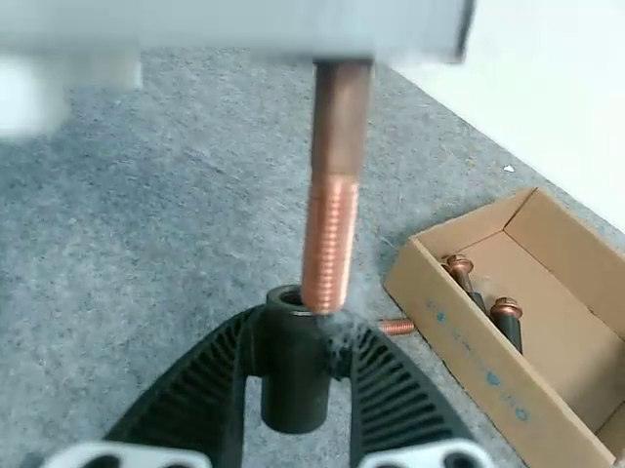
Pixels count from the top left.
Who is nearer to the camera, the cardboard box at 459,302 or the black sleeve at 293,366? The black sleeve
